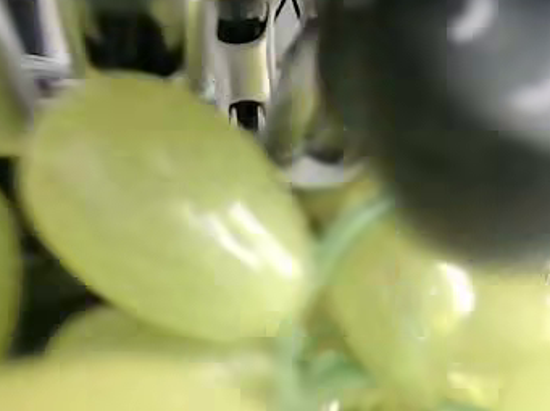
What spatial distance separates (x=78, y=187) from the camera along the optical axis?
7.0 cm

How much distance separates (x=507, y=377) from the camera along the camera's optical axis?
0.264 ft

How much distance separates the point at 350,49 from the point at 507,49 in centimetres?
1.8

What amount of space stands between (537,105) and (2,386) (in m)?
0.08

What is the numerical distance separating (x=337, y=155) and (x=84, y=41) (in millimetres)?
43

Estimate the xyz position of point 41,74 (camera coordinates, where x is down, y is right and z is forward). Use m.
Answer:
(-0.021, -0.039, 0.092)

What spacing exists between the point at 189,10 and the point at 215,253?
36 millimetres

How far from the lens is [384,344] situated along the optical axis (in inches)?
3.21

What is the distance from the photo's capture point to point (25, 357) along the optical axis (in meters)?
0.09

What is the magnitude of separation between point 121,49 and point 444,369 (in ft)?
0.23

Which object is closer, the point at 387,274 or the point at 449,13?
the point at 449,13

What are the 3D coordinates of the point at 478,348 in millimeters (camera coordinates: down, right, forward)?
(24, 34, 82)

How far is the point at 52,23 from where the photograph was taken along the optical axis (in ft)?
0.32

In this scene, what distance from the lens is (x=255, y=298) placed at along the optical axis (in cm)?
7.0

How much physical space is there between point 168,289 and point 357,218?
4.3cm

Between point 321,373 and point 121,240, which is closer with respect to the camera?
point 121,240

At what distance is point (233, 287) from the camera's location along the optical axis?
0.07m

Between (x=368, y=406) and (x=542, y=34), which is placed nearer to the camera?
(x=542, y=34)

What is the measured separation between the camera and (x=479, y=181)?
0.07 metres

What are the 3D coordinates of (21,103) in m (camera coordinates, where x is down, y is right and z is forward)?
(-0.013, -0.032, 0.070)

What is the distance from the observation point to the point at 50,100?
7.6cm
